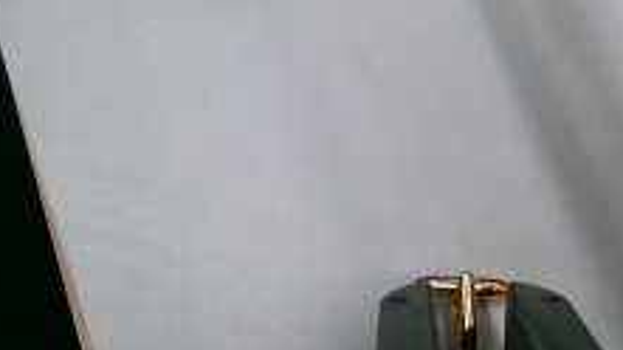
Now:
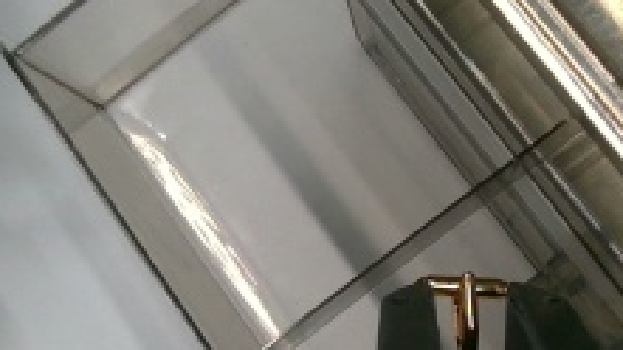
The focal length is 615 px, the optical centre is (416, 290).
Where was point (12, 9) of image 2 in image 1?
out of view
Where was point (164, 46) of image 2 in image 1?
out of view
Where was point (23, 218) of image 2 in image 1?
out of view
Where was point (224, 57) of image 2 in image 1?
out of view
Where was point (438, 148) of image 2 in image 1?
out of view
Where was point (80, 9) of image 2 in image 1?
out of view
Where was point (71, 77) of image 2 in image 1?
out of view
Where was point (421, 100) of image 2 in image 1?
out of view
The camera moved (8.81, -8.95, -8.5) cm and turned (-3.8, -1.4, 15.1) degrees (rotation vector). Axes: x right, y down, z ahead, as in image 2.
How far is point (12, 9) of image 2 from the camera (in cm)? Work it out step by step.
Match in image 1: out of view, so can't triangulate
Estimated depth ≈ 21.9 cm
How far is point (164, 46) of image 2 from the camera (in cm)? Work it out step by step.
Match in image 1: out of view, so can't triangulate
Estimated depth ≈ 13.6 cm
